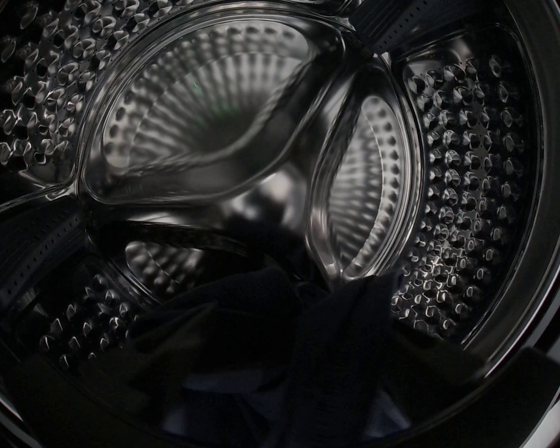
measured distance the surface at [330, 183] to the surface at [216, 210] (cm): 12.4
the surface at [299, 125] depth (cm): 16.0
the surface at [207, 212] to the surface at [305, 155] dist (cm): 11.4
